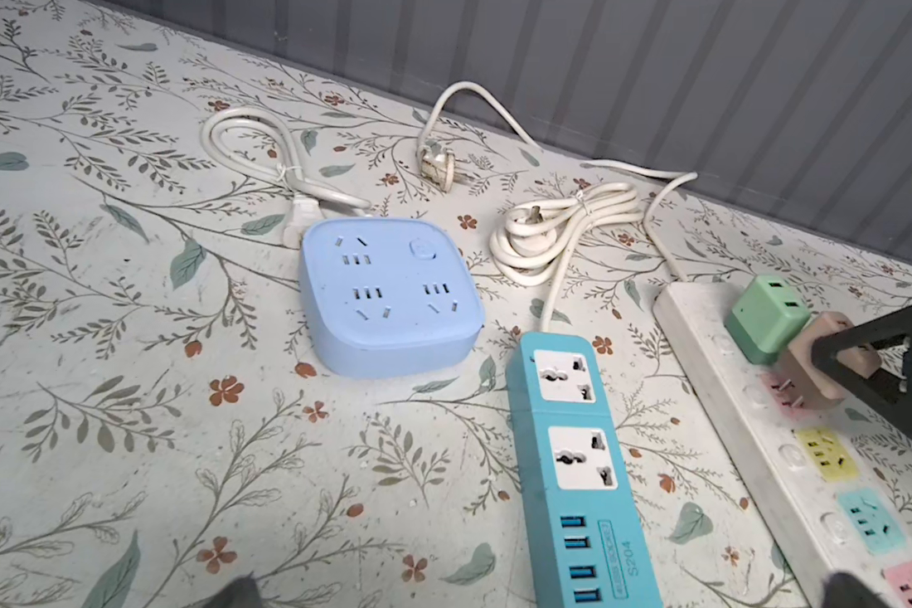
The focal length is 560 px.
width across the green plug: 4.2 cm.
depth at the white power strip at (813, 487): 33.2 cm.
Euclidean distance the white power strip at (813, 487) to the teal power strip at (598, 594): 16.1 cm.
